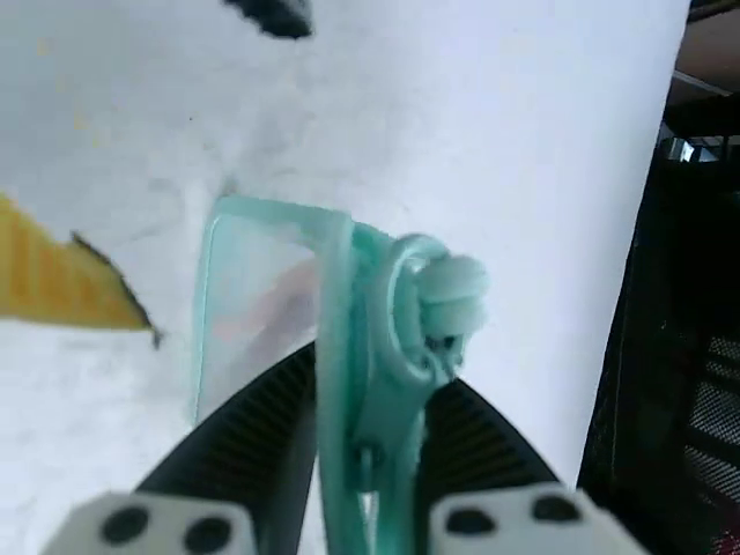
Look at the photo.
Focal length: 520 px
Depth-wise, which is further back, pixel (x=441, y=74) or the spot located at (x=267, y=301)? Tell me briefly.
Pixel (x=441, y=74) sits farther back.
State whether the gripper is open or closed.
The gripper is closed around the mint-green item.
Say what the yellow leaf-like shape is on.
The white surface
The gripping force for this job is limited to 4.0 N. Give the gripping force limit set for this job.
4.0 N
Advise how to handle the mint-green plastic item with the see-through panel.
Hold gently, avoid bending it
